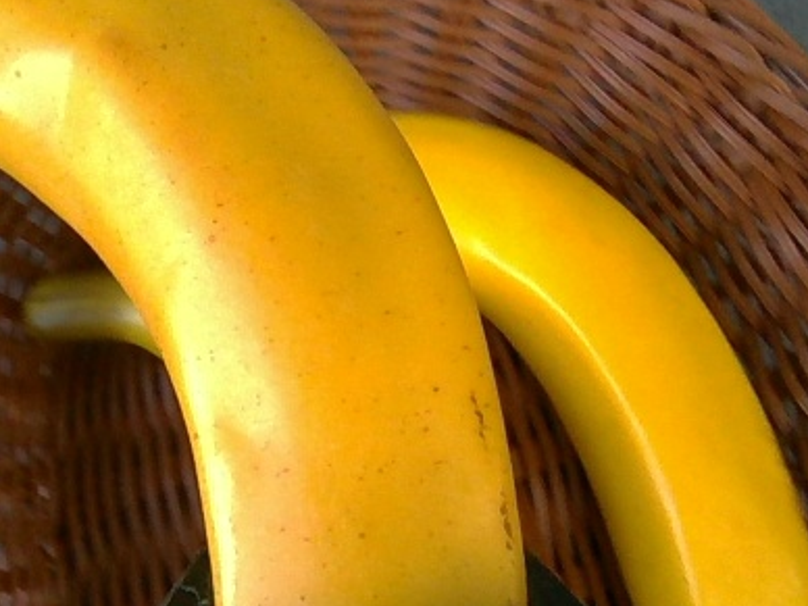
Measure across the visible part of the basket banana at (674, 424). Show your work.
Actual span ≈ 3.8 cm
Opposite edges: (586, 468), (750, 388)
Span in pixels = √((750 − 586)² + (468 − 388)²) = 182 px
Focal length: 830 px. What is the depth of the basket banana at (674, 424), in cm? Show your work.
Distance = focal length × actual span / span in pixels = 830 × 3.8 / 182 = 17.3 cm
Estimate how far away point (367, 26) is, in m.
0.214
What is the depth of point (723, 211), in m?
0.200
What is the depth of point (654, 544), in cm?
17.5
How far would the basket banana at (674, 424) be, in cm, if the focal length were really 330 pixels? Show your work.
Distance = focal length × actual span / span in pixels = 330 × 3.8 / 182 = 6.9 cm
